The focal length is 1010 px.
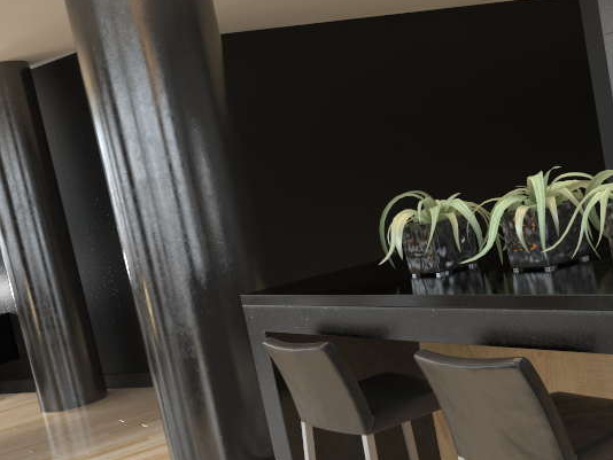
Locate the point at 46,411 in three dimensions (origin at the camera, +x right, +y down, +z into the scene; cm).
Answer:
(-209, 146, 809)

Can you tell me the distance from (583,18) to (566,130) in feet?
15.3

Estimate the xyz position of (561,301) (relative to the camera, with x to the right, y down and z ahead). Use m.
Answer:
(0.52, 0.14, 2.03)

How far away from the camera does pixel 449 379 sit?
2221 millimetres

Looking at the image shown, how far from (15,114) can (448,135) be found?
159 inches

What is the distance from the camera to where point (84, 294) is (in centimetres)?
863

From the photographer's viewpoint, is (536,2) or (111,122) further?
(536,2)

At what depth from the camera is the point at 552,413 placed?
2048 millimetres

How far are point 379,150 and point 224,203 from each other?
202 inches

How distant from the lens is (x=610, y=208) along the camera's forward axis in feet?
7.19

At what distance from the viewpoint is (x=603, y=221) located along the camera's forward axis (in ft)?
6.92

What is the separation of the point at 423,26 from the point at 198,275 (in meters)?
6.02

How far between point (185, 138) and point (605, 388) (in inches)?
86.2

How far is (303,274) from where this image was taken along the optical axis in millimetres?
8952

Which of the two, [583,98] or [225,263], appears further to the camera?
[583,98]

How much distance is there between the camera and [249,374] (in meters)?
4.40

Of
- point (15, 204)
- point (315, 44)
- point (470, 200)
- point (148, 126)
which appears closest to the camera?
point (148, 126)

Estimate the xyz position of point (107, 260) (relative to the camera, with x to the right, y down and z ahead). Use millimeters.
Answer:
(-1636, 260, 8385)

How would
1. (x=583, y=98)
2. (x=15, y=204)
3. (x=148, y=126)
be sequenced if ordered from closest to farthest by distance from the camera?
1. (x=148, y=126)
2. (x=15, y=204)
3. (x=583, y=98)

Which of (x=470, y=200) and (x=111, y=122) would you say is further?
(x=470, y=200)

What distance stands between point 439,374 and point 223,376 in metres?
2.19

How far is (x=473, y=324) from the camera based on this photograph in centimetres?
229

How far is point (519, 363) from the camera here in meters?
2.02
